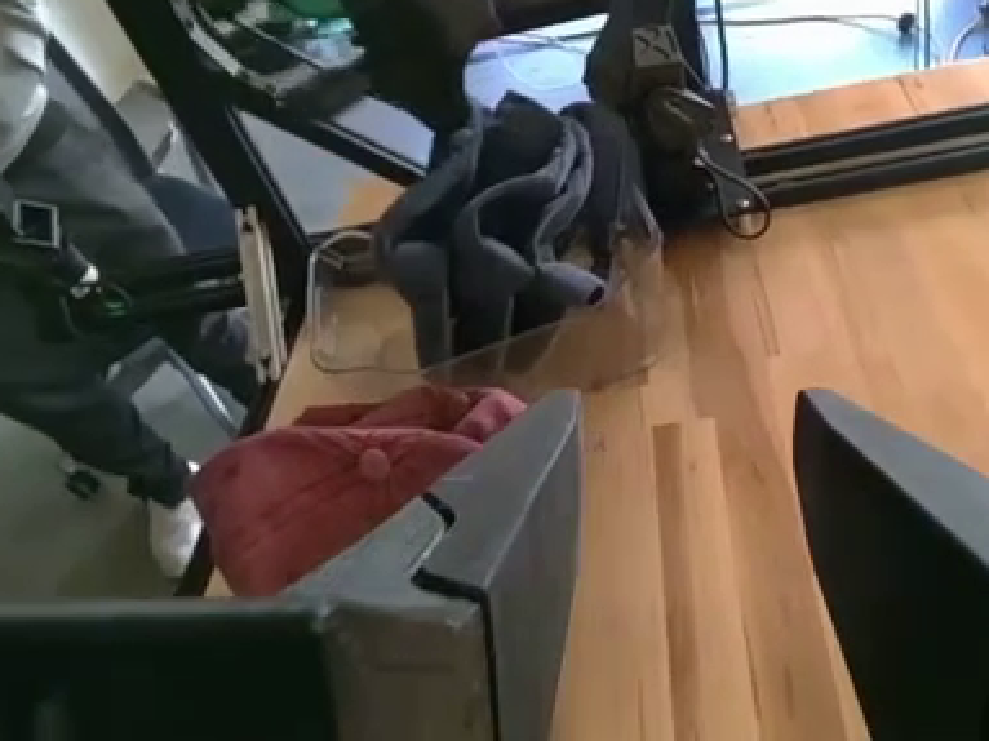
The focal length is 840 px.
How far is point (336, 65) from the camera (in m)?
0.544
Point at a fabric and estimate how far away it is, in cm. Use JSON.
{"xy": [305, 484], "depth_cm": 43.0}
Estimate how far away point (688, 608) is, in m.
0.494
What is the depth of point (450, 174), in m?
0.569
